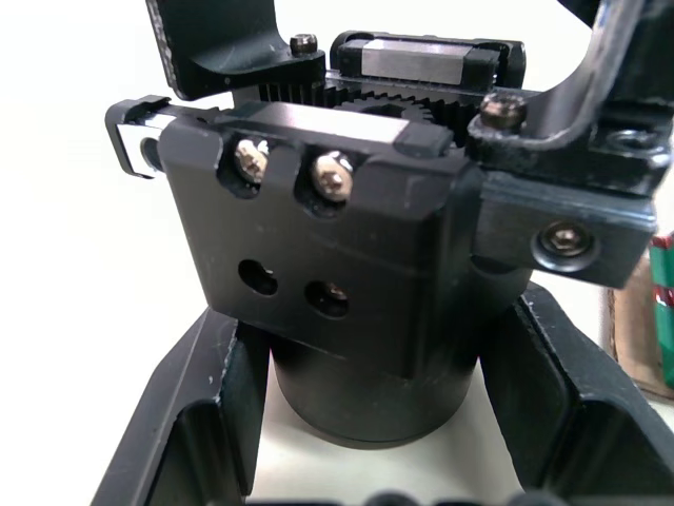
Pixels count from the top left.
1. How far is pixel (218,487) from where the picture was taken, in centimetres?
6.4
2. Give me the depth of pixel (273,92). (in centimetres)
7.3
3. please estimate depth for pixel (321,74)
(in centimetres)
7.4
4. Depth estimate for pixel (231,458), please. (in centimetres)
6.4
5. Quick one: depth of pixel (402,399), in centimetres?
7.3
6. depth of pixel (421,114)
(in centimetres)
6.5
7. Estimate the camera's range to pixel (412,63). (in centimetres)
6.8
